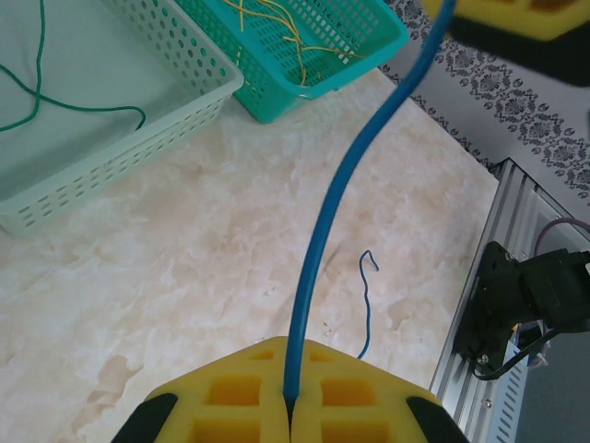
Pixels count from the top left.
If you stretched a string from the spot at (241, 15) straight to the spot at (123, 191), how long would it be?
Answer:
about 11.7 inches
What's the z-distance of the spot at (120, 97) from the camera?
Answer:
about 15.4 inches
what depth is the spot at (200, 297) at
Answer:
about 13.7 inches
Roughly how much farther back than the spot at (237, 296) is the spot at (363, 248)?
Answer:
about 3.5 inches
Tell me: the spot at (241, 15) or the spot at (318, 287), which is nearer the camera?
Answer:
the spot at (318, 287)
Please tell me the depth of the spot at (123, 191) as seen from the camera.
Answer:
about 14.0 inches
